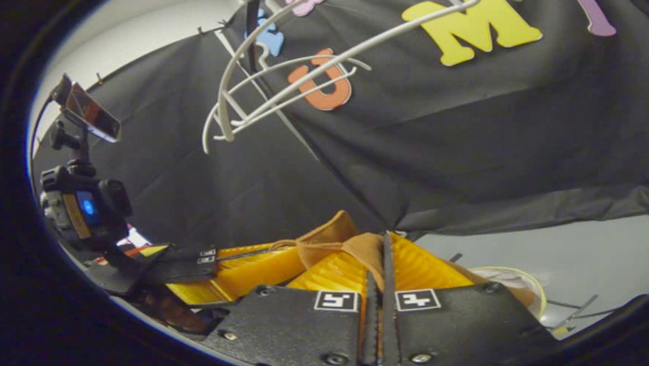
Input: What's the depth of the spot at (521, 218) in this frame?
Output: 75.8 centimetres.
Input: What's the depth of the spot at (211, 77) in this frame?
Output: 81.1 centimetres.
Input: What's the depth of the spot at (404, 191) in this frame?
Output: 116.1 centimetres.
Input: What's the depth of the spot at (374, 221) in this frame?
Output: 133.4 centimetres.
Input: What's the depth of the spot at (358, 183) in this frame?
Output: 113.5 centimetres.
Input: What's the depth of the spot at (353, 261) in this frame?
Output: 11.2 centimetres.
